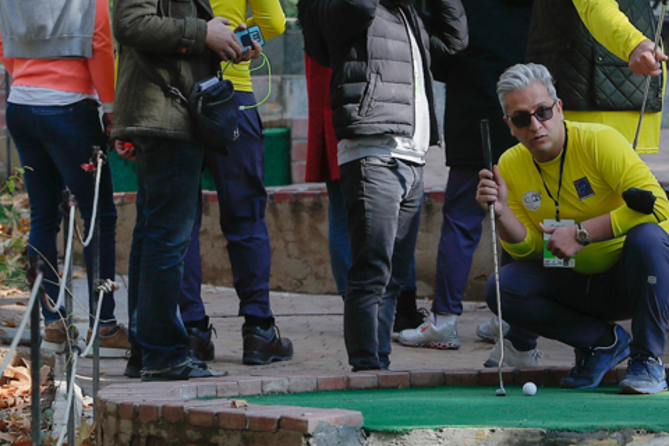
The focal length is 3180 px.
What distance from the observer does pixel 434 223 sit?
61.4 ft

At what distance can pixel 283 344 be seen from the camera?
13.6 meters

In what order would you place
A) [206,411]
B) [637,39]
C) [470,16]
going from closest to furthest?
1. [206,411]
2. [637,39]
3. [470,16]

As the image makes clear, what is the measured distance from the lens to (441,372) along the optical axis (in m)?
12.3

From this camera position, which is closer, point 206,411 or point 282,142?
point 206,411

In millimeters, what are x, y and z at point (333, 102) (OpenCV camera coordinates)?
(-3, -475, 12531)

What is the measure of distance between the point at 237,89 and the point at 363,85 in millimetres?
1059

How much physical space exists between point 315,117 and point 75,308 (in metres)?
3.16

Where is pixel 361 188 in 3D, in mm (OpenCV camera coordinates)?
(106, -133, 12399)

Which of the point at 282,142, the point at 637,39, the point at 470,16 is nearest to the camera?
the point at 637,39

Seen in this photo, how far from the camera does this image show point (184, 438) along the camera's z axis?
10511mm

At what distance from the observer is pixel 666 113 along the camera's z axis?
2785cm

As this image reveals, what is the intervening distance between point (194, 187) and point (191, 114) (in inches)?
12.7

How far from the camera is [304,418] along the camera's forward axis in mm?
9872

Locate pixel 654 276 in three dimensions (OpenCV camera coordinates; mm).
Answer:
(1158, 194, 11576)

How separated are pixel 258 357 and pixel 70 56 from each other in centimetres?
157

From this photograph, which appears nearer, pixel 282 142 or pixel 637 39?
pixel 637 39

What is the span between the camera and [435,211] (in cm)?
1870

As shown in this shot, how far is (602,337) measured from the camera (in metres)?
12.1

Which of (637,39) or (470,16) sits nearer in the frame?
(637,39)

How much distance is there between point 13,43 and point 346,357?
2.02 m

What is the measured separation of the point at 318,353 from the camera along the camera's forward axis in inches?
561

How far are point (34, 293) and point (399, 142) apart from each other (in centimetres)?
465
